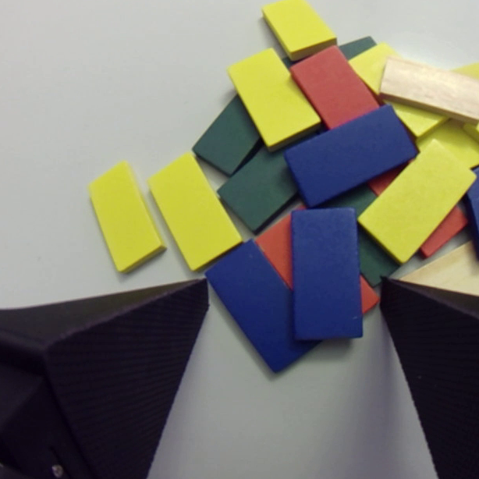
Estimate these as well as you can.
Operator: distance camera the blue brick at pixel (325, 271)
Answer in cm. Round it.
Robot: 11 cm.
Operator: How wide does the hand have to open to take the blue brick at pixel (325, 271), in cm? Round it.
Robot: 2 cm.
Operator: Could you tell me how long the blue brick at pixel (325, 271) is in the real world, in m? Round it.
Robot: 0.04 m.
